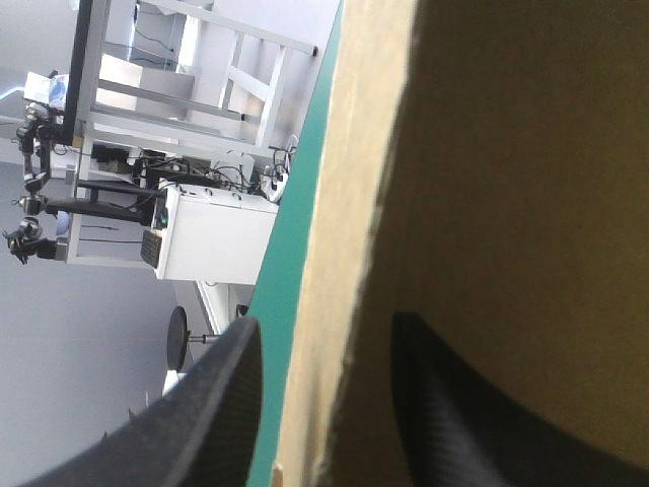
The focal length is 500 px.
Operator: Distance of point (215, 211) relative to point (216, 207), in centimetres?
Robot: About 2.0 centimetres.
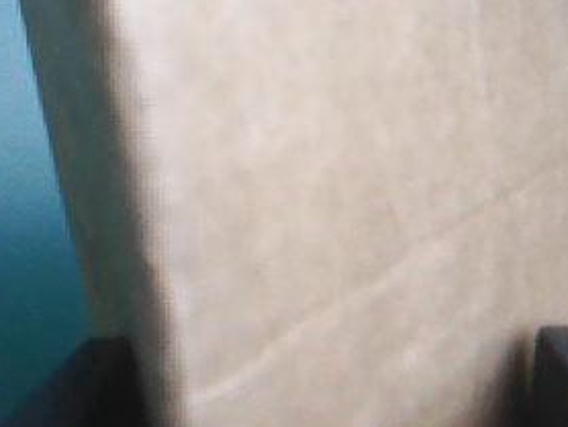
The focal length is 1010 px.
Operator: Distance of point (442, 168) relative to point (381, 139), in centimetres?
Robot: About 1.2 centimetres.
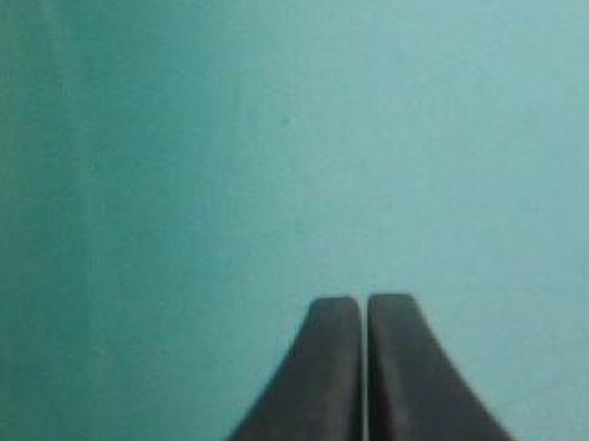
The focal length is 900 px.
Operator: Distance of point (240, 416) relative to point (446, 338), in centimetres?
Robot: About 7.1 centimetres.
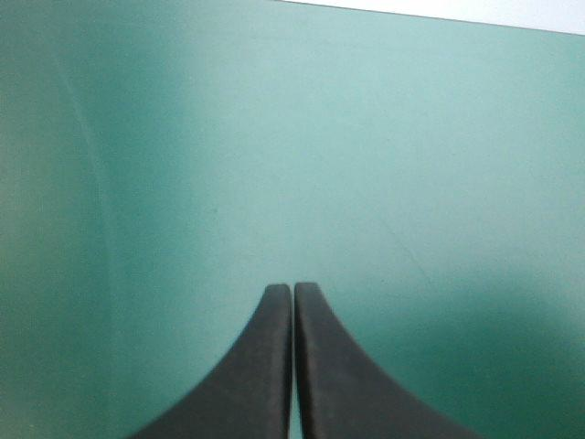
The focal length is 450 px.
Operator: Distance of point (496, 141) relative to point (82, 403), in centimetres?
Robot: About 36.8 centimetres.
